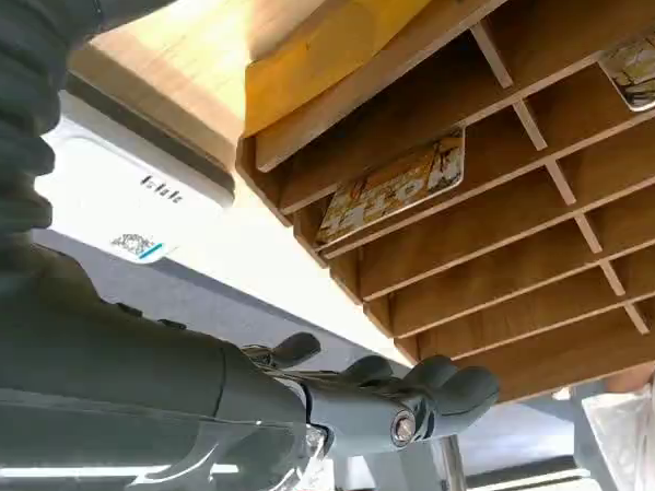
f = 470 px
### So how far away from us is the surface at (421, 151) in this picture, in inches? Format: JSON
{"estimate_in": 6.7}

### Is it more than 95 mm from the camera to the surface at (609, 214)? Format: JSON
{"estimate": true}

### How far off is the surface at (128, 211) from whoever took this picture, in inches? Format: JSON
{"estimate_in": 10.7}

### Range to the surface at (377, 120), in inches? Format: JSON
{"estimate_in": 7.4}

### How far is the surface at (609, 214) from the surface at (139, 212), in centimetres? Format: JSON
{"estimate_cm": 23.5}

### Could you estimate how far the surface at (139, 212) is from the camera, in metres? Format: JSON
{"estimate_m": 0.271}

